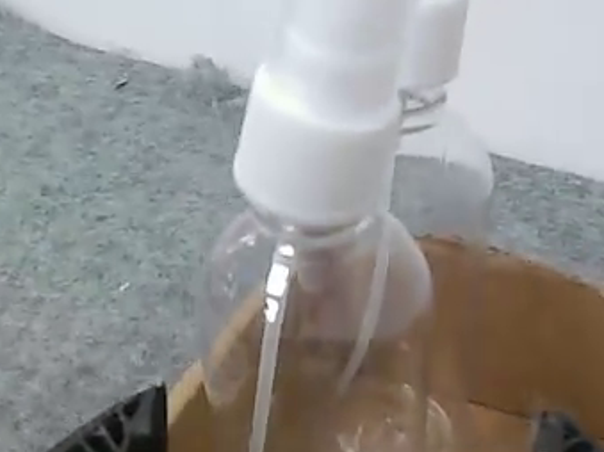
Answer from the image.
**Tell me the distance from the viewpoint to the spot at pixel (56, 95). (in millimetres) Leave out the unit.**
408

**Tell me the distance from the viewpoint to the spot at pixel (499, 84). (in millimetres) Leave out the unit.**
330

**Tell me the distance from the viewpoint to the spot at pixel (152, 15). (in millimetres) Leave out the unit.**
423

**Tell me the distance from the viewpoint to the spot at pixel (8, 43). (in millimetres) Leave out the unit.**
463

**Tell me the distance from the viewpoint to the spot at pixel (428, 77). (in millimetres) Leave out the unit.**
147

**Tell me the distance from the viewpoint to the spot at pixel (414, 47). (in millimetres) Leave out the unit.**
143

